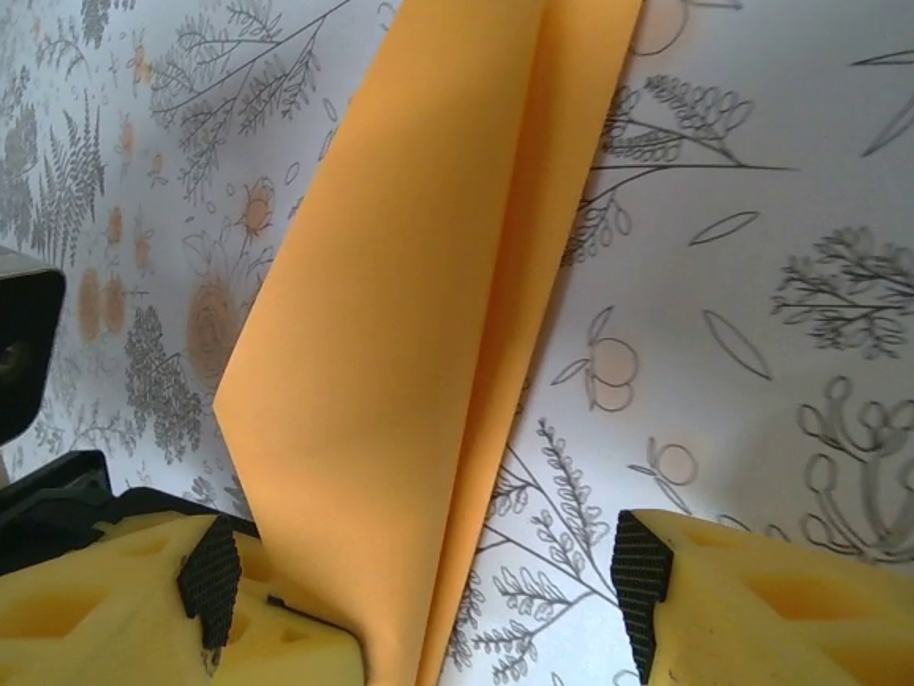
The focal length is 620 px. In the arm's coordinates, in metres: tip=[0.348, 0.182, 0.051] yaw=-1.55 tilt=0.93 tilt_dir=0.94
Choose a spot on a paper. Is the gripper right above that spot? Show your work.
Paper: at (394, 376)
Where the gripper would land: (569, 497)
Offset right in the image: about -0.021 m
Offset up in the image: about 0.023 m
Image right, in the arm's axes = (cos(yaw), sin(yaw)) = (cos(-1.55), sin(-1.55)) = (0.021, -1.000)
Image up, in the arm's axes = (-sin(yaw), cos(yaw)) = (1.000, 0.021)
Move = offset right * image right + offset up * image up = -0.021 * (0.021, -1.000) + 0.023 * (1.000, 0.021) = (0.023, 0.021) m
New position = tip + move = (0.348, 0.182) + (0.023, 0.021) = (0.371, 0.203) m
Distance to move = sqrt(0.023^2 + 0.021^2) = 0.031 m
Lined up (within 0.02 m)? 0.031 >= 0.02, so no
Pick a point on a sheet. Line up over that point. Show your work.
Sheet: at (728, 350)
Where the gripper would land: (569, 497)
Offset right in the image: about 0.031 m
Offset up in the image: about 0.028 m
Image right, in the arm's axes = (cos(yaw), sin(yaw)) = (cos(-1.55), sin(-1.55)) = (0.021, -1.000)
Image up, in the arm's axes = (-sin(yaw), cos(yaw)) = (1.000, 0.021)
Move = offset right * image right + offset up * image up = 0.031 * (0.021, -1.000) + 0.028 * (1.000, 0.021) = (0.029, -0.030) m
New position = tip + move = (0.348, 0.182) + (0.029, -0.030) = (0.377, 0.152) m
Distance to move = sqrt(0.029^2 + (-0.030)^2) = 0.042 m
Lined up to begin with (within 0.02 m)? 0.042 >= 0.02, so no
